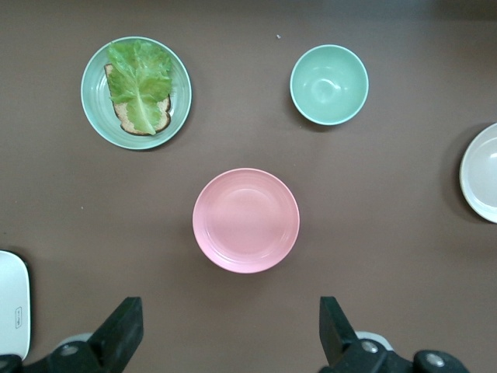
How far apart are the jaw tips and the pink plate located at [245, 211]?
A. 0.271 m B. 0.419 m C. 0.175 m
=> B
